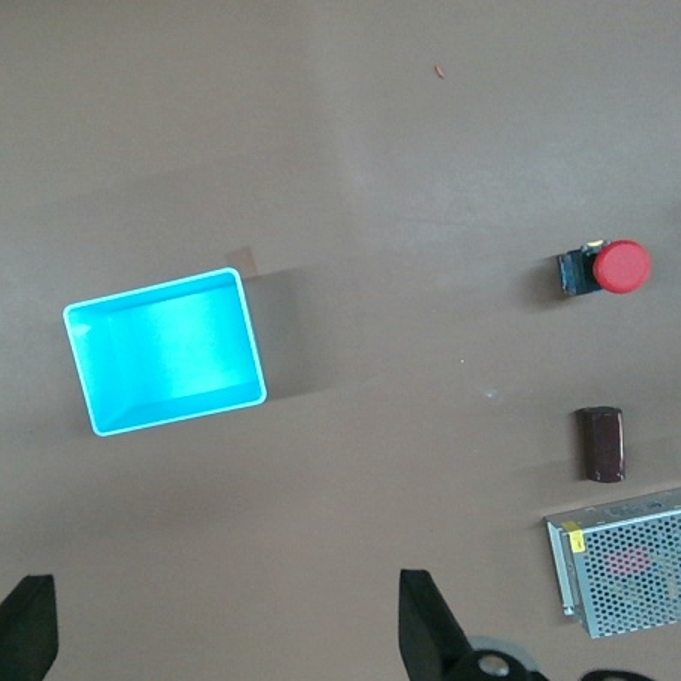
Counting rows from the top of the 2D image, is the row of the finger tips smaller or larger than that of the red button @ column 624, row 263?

The row number is larger for the finger tips.

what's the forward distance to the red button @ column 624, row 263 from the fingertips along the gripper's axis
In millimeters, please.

Still 265 mm.

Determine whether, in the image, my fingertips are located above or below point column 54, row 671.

The fingertips appear above point column 54, row 671 in the image.

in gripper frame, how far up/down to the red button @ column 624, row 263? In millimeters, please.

Move 114 mm up.

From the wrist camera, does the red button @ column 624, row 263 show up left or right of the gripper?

Right, no doubt.

